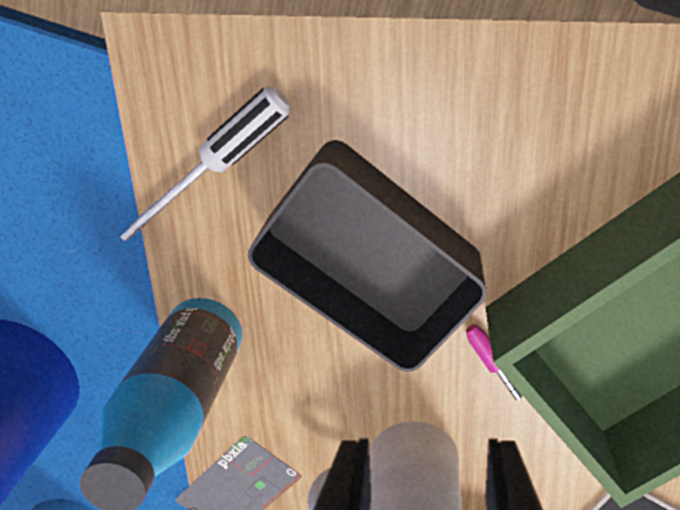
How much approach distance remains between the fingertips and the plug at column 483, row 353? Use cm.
Something like 28.2 centimeters.
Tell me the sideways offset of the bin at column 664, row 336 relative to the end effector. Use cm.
Just about 15.5 centimeters right.
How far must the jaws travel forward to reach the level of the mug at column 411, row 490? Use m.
The mug at column 411, row 490: 0.221 meters.
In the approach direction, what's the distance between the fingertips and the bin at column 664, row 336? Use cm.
About 29.1 centimeters.
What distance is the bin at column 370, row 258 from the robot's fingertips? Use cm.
Something like 30.7 centimeters.
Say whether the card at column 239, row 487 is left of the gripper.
yes
